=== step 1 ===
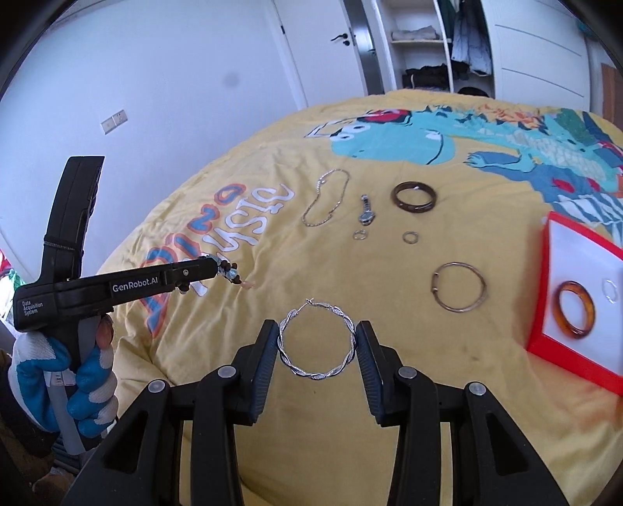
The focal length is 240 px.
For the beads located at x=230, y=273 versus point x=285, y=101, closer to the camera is the beads located at x=230, y=273.
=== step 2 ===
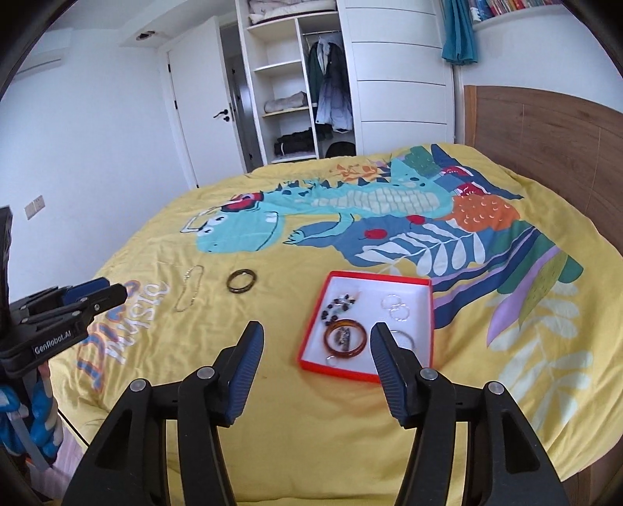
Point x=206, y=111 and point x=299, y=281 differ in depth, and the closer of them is point x=299, y=281.
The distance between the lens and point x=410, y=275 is four hundred eighty-three millimetres.
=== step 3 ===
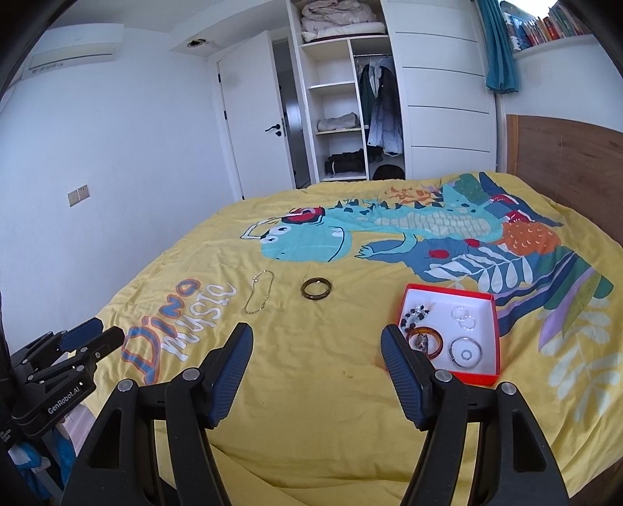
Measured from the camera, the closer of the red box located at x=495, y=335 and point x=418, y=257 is the red box located at x=495, y=335.
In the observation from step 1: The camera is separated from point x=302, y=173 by five hundred three millimetres.
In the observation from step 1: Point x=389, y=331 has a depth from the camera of two hundred twenty-four millimetres.
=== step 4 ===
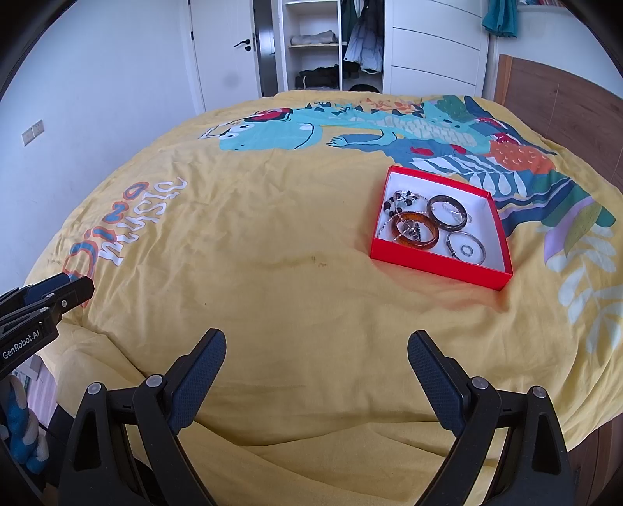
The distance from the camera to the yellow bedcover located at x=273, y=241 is three hundred thirty-six millimetres.
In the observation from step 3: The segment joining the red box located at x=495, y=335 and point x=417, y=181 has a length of one thousand one hundred six millimetres.
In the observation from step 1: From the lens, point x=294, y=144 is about six hundred fifty-five millimetres away.
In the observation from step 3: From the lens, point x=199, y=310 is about five hundred eighty millimetres away.
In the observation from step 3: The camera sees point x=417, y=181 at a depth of one thousand two hundred thirty-four millimetres.
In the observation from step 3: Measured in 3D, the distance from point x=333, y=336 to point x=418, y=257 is three hundred forty-seven millimetres.
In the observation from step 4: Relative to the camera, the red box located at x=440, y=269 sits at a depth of two hundred seventy-eight millimetres.
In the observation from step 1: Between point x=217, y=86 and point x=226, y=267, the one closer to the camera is point x=226, y=267.
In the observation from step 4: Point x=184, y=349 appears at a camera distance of two hundred twenty-four millimetres.
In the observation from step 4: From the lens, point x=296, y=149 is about five hundred forty-three millimetres away.
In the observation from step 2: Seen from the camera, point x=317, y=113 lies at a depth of one thousand four hundred thirty-five millimetres.
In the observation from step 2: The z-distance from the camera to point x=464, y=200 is six hundred fifty-three millimetres.
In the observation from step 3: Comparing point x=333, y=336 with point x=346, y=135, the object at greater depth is point x=346, y=135.
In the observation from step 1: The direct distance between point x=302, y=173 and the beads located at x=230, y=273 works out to three hundred fifty-six millimetres.
